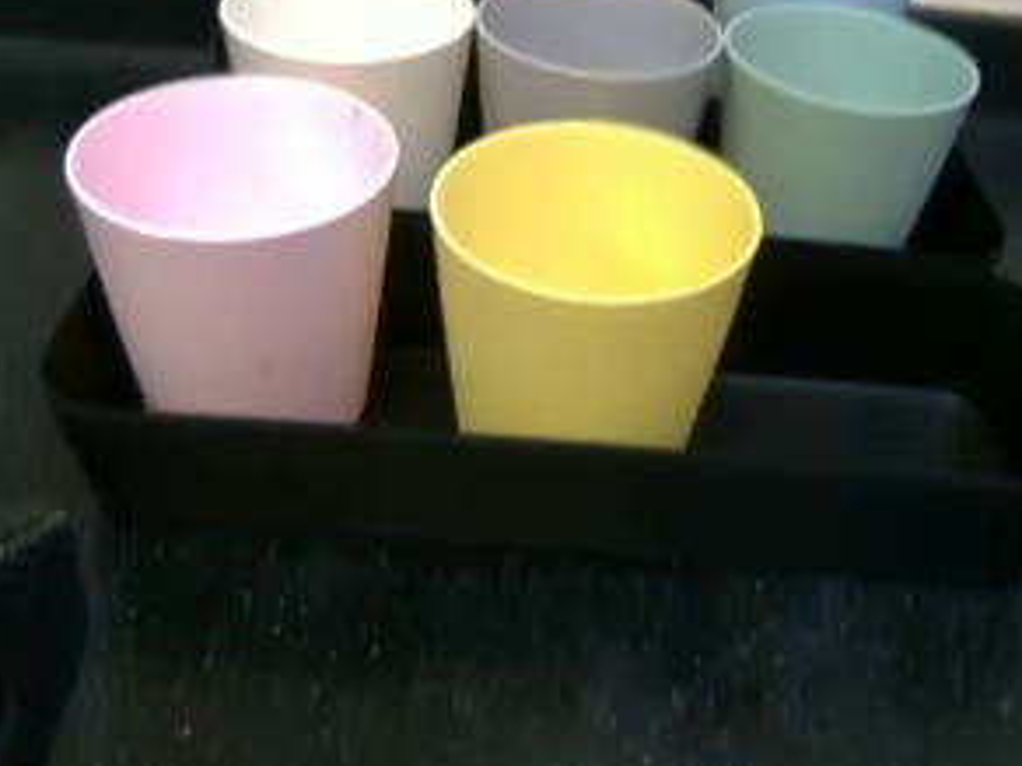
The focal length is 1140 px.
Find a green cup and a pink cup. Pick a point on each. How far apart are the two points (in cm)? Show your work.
Green cup: pixel (848, 117), depth ~ 30.6 cm
Pink cup: pixel (243, 246), depth ~ 24.1 cm
Offset across the image ~ 14.9 cm
Depth offset = 30.6 - 24.1 = 6.5 cm
Distance = sqrt(offset across the image**2 + depth offset**2) = sqrt(14.9**2 + 6.5**2) = 16.3 cm
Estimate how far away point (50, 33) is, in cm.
48.1
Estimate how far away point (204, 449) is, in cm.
26.4
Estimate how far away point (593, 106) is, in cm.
32.5
